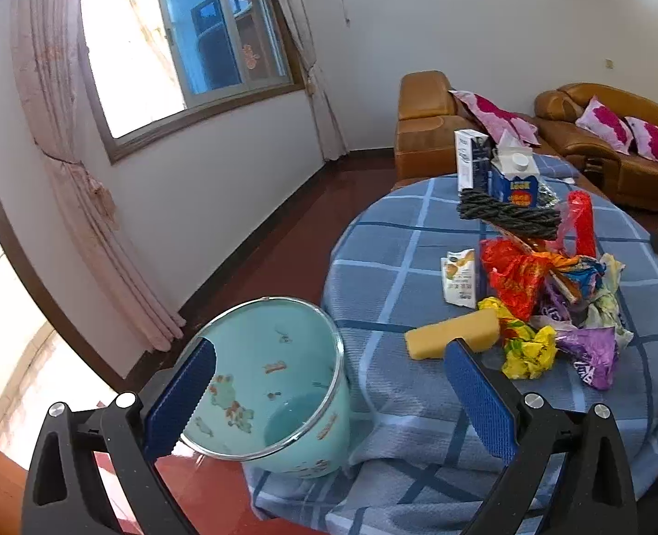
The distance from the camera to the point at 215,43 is 1.298 metres.
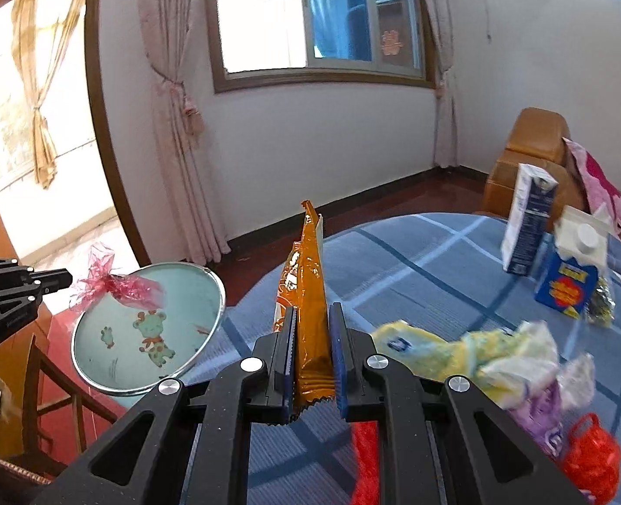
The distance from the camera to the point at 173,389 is 0.062 metres.
